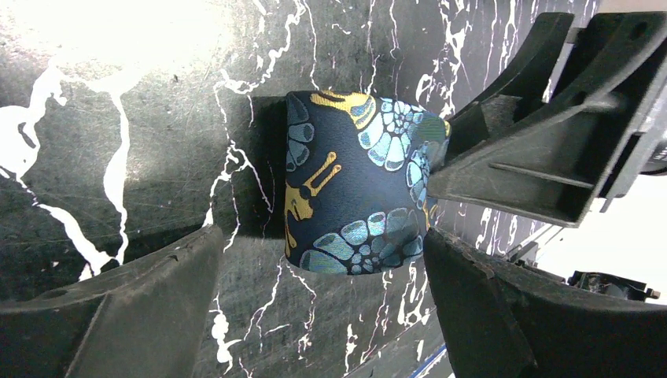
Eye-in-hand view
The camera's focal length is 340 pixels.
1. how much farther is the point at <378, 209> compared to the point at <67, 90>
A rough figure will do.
around 4 cm
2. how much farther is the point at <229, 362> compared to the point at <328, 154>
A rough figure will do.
around 4 cm
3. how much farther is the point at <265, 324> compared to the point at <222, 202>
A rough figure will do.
around 3 cm
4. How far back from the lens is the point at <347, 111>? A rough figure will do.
around 13 cm
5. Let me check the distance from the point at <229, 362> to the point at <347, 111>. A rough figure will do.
around 14 cm
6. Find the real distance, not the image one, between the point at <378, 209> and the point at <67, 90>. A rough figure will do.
around 11 cm
